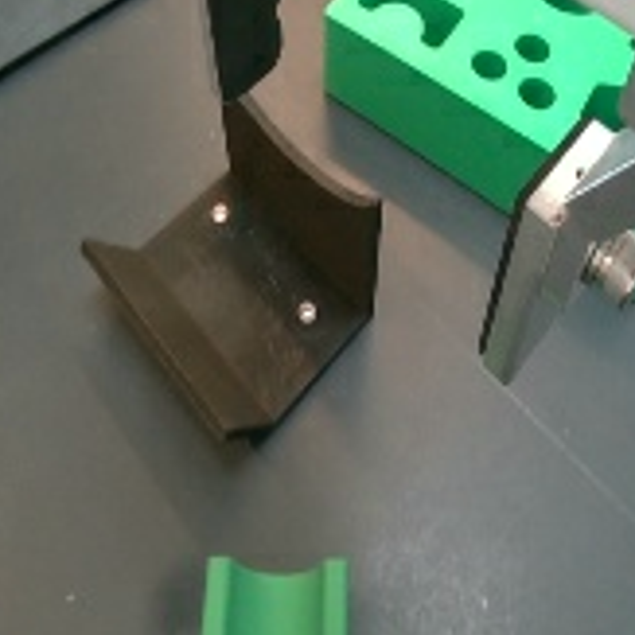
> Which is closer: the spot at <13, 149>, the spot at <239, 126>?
the spot at <239, 126>
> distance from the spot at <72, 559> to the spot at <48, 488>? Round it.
roughly 0.03m
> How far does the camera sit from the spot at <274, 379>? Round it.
roughly 0.32m
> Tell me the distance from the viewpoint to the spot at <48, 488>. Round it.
roughly 0.31m
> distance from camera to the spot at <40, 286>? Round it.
roughly 0.36m
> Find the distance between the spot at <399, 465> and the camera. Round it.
roughly 0.31m
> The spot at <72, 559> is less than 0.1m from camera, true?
no
